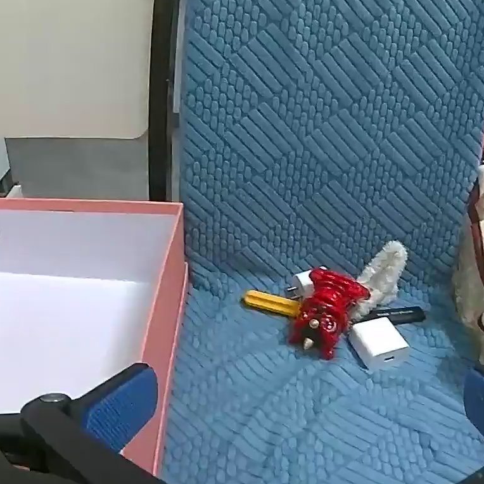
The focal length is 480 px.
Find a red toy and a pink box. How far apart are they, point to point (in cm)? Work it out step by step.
Red toy: pixel (321, 322), depth ≈ 50.2 cm
Pink box: pixel (22, 299), depth ≈ 51.1 cm
Offset across the image ≈ 36.8 cm
Depth offset = 51.1 - 50.2 = 0.9 cm
Total distance = √(offset across the image² + depth offset²) = √(36.8² + 0.9²) = 36.8 cm
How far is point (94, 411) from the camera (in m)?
0.10
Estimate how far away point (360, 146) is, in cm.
52.8
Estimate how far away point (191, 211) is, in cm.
53.3
